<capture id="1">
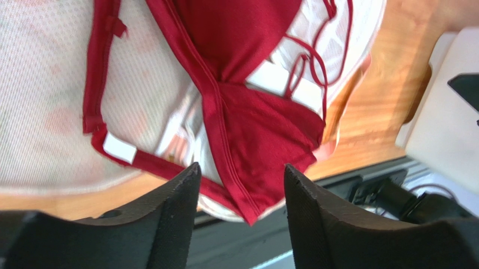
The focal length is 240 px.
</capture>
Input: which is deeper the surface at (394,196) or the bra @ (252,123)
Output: the surface at (394,196)
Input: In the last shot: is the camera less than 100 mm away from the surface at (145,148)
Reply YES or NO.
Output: NO
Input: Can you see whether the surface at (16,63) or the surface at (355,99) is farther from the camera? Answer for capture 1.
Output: the surface at (355,99)
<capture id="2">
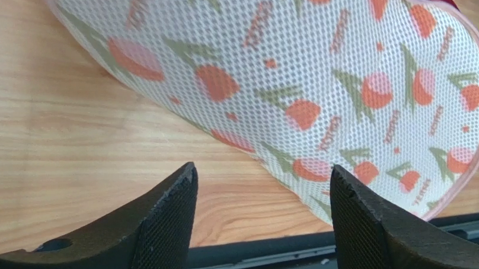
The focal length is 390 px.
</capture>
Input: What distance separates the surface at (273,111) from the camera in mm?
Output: approx. 201 mm
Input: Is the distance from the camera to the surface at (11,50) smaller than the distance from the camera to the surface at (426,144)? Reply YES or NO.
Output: YES
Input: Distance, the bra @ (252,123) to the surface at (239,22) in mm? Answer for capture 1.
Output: approx. 83 mm
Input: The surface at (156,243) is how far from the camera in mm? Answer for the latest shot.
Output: approx. 95 mm
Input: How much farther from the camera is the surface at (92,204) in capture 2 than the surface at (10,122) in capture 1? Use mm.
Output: 76 mm
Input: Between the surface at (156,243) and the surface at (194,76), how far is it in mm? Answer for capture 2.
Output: approx. 105 mm
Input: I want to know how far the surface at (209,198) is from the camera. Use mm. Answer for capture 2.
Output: approx. 270 mm
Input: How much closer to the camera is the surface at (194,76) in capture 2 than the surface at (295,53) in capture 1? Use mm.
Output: 51 mm
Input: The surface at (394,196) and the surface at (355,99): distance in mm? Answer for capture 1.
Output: approx. 247 mm
